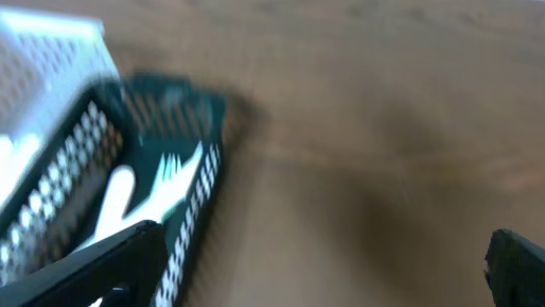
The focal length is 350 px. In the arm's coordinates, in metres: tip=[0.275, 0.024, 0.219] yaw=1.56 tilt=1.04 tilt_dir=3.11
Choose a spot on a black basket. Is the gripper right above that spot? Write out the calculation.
Black basket: pixel (143, 120)
Going straight down, the gripper lands: below the picture
Gap right in the picture ≈ -0.175 m
Gap up in the picture ≈ 0.174 m
Picture right, in the arm's axes = (cos(yaw), sin(yaw)) = (cos(1.56), sin(1.56)) = (0.011, 1.000)
Picture up, in the arm's axes = (-sin(yaw), cos(yaw)) = (-1.000, 0.011)
Move = gap right × picture right + gap up × picture up = -0.175 × (0.011, 1.000) + 0.174 × (-1.000, 0.011) = (-0.176, -0.173) m
New position = tip + move = (0.275, 0.024) + (-0.176, -0.173) = (0.099, -0.149) m
Length of the move = √((-0.176)² + (-0.173)²) = 0.247 m
Lined up (within 0.02 m)? 0.247 ≥ 0.02, so no
